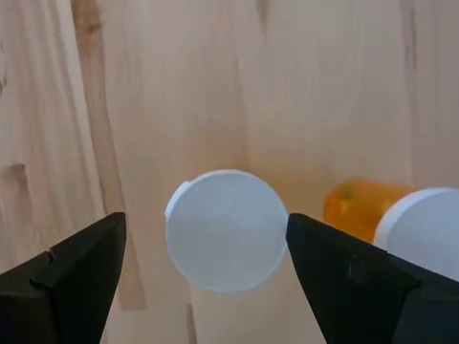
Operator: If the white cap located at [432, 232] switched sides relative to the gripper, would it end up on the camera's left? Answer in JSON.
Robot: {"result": "yes"}
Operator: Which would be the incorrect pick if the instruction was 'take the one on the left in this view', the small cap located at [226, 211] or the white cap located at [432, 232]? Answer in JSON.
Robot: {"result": "the white cap"}
